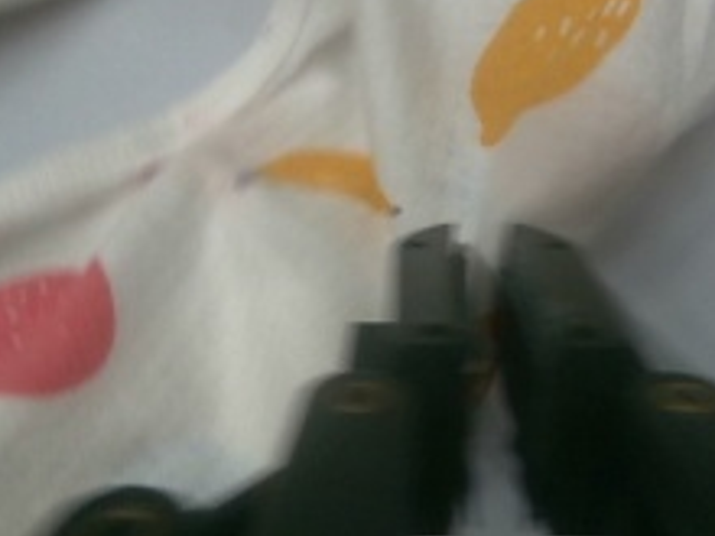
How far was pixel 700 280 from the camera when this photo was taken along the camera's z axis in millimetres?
123

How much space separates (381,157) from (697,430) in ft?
0.22

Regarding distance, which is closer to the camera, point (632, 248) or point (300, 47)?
point (632, 248)

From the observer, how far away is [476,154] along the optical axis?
4.03 inches

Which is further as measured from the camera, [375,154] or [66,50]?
[66,50]

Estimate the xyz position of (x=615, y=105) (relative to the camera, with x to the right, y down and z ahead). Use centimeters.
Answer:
(3.6, -2.3, 9.6)

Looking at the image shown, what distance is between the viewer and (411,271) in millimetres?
89

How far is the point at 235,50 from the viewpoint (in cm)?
16.9

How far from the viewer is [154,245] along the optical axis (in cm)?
12.1

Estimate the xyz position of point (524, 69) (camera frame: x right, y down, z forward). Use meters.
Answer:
(0.025, -0.030, 0.104)

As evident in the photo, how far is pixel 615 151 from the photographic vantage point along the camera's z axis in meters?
0.10

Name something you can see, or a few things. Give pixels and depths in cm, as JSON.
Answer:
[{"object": "fabric", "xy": [209, 284], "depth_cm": 11.5}]

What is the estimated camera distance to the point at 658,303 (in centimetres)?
12.0

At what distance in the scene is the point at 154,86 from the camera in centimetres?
17.0

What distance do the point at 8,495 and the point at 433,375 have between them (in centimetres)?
6.7

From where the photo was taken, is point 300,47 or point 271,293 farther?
point 300,47

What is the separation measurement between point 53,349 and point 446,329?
6.5cm

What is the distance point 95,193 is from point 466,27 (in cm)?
7.8
